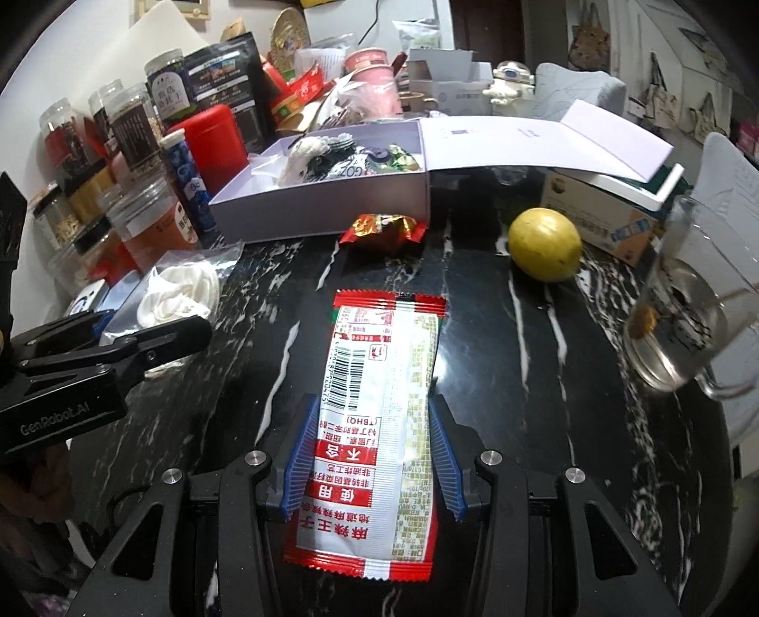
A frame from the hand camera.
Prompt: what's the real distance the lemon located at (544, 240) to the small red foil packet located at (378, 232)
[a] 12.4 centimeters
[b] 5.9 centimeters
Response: a

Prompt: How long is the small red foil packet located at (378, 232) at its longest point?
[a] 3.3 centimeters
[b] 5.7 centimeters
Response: b

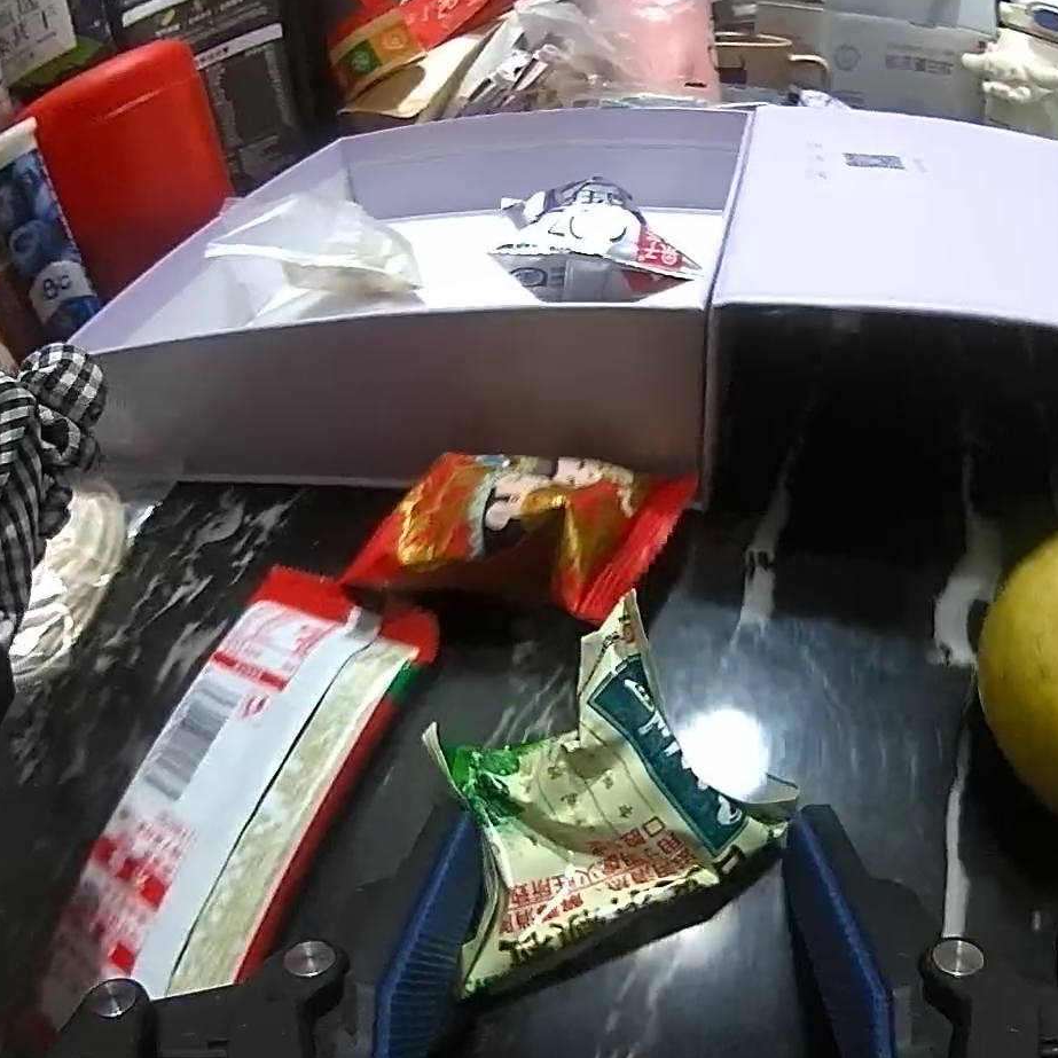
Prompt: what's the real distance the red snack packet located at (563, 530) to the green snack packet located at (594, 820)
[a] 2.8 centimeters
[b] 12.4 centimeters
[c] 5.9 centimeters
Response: c

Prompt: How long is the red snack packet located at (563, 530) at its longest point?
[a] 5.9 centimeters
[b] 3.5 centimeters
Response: a

